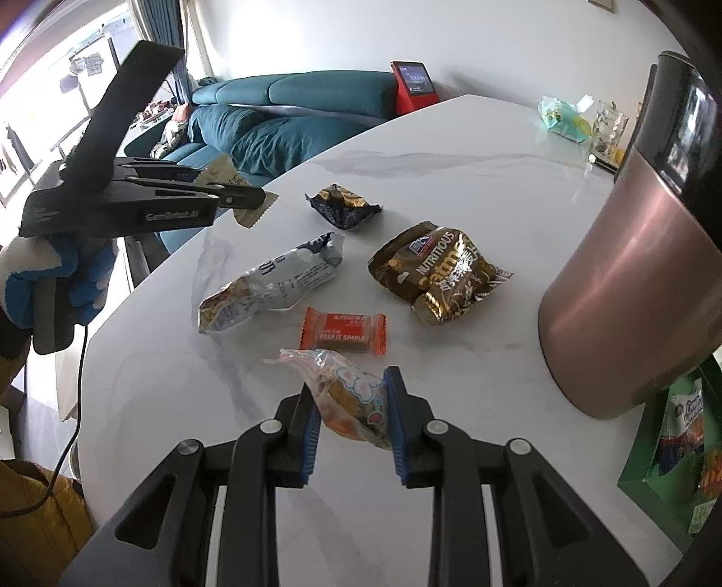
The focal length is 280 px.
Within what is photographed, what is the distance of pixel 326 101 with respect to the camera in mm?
858

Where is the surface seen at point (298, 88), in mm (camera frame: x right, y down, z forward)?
(-232, -910, 906)

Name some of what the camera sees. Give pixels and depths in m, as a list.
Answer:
- marble table [451,190]: 0.303 m

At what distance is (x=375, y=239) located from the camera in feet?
0.871

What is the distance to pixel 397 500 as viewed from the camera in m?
0.143

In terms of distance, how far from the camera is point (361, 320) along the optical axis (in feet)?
0.659

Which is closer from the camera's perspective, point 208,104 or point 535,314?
point 535,314

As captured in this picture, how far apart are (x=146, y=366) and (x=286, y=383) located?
0.498 ft

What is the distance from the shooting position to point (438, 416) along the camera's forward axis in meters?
0.171

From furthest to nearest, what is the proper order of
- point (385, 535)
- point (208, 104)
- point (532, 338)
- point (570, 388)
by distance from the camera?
point (208, 104) → point (532, 338) → point (570, 388) → point (385, 535)

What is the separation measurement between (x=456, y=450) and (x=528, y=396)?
15.0 centimetres

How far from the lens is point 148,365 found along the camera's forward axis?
21.0cm

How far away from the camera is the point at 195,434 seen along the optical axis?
17.4 centimetres

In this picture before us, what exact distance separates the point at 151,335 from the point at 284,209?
20.6 cm

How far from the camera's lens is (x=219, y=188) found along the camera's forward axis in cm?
16.2

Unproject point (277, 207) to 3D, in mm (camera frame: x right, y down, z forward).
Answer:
(-91, -114, 312)

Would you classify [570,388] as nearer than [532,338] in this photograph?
Yes

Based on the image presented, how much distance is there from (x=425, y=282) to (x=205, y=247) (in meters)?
0.247
